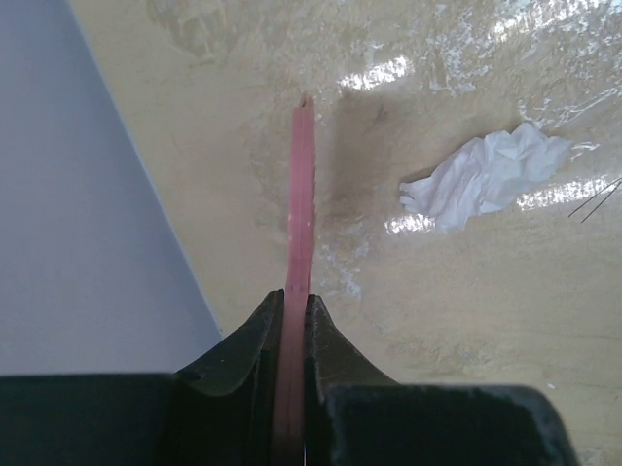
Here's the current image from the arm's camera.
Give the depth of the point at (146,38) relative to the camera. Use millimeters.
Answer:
298mm
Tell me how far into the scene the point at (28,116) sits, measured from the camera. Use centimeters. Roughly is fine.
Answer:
30cm
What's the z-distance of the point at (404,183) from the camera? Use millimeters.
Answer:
265mm
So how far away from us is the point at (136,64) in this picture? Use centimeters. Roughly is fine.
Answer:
31cm
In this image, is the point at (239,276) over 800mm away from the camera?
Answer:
No
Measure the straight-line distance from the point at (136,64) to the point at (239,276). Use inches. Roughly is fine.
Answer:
8in
